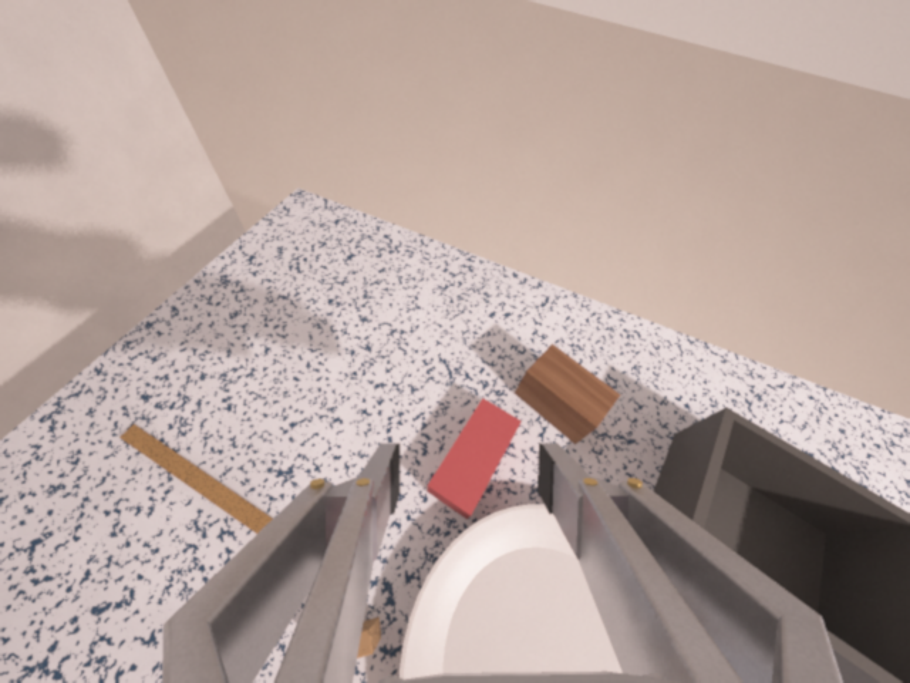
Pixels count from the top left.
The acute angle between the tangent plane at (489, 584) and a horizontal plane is 0°.
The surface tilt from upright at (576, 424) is 0°.
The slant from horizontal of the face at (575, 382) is 0°.
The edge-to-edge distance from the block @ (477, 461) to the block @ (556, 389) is 0.03 m.
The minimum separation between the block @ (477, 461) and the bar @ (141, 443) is 0.09 m.
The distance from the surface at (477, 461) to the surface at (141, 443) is 0.27 m.
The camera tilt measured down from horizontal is 57°.
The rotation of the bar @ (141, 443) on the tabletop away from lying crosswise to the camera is 28°.
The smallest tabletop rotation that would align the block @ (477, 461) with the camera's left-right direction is 58°.
